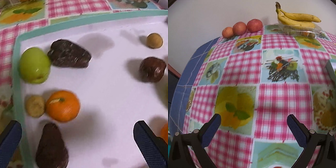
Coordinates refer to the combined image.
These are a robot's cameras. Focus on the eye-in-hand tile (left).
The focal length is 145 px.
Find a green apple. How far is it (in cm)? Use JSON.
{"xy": [35, 65], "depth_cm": 16.1}
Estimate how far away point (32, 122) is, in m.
0.164
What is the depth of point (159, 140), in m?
0.075
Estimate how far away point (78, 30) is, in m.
0.219
